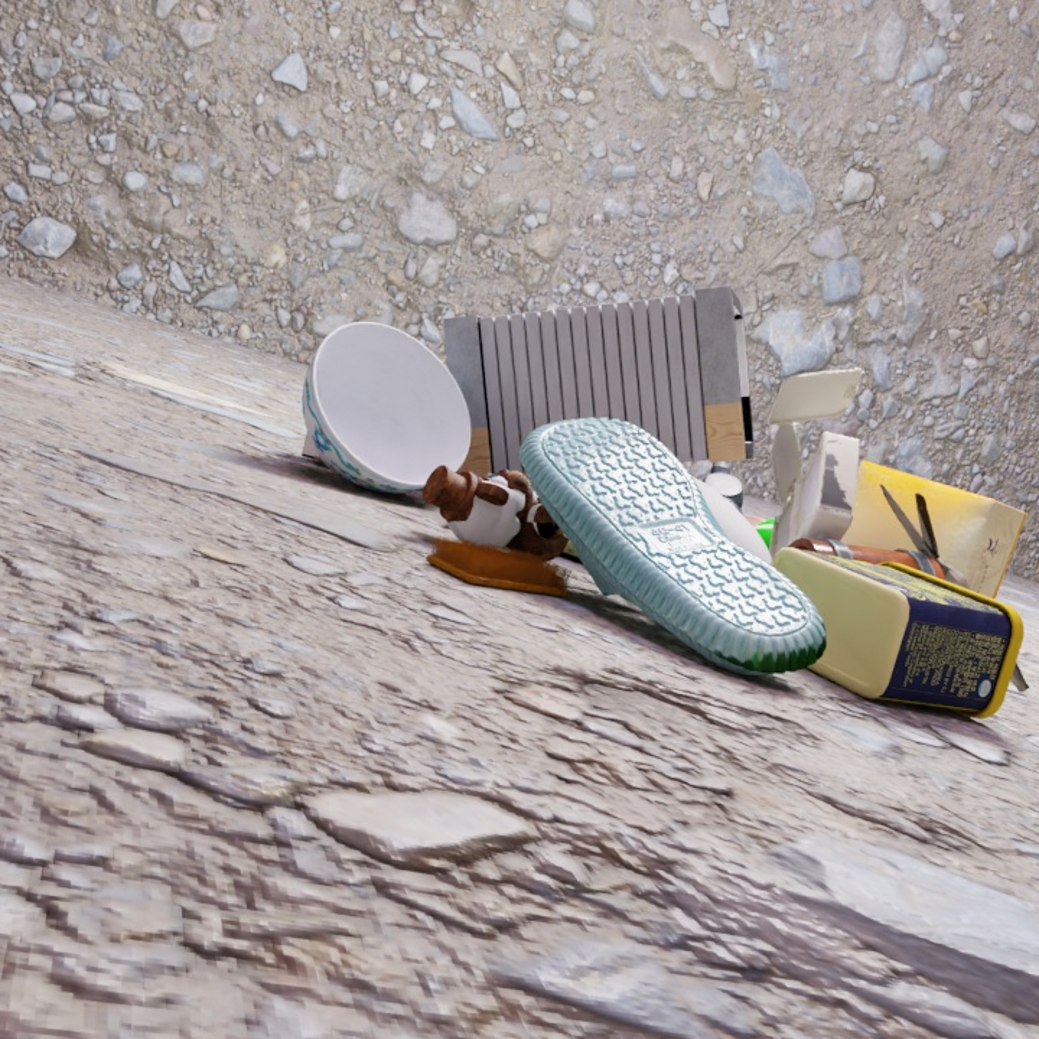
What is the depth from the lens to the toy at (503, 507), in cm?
89.9
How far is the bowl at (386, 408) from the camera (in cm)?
105.8
